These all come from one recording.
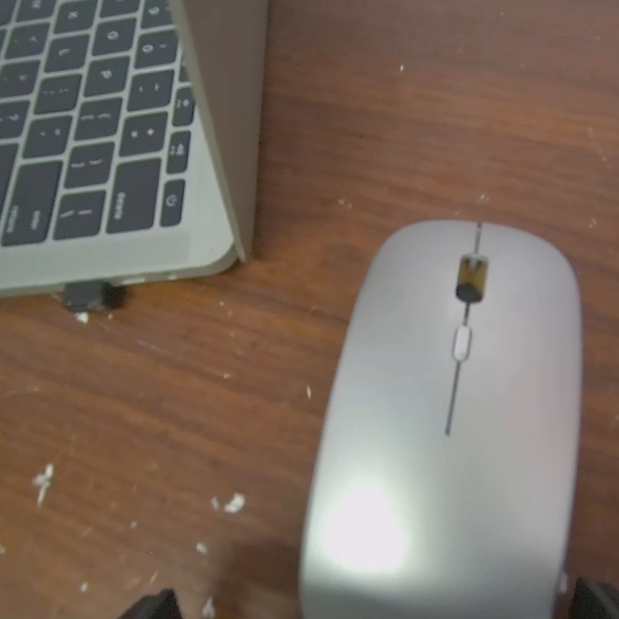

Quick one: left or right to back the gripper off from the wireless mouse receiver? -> Right
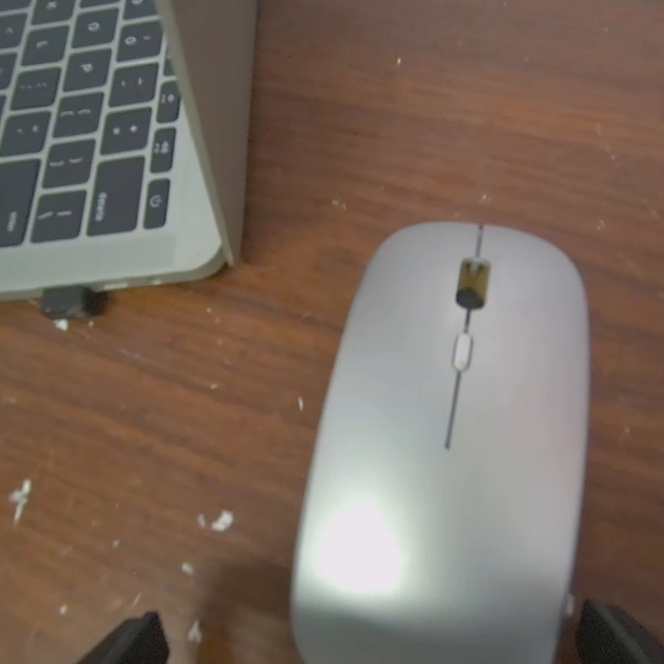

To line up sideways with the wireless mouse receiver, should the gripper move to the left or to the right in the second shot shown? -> Left
